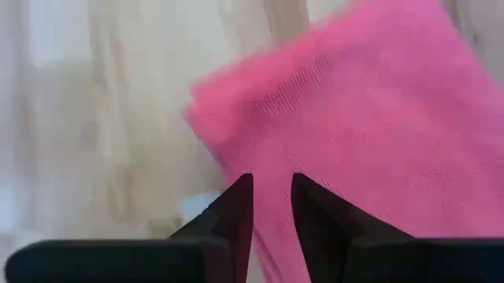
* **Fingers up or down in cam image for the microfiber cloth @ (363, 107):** up
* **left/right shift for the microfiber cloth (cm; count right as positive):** 4.6
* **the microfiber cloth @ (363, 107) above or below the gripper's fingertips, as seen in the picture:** above
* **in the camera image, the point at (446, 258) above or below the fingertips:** below
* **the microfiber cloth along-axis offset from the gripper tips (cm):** 3.0
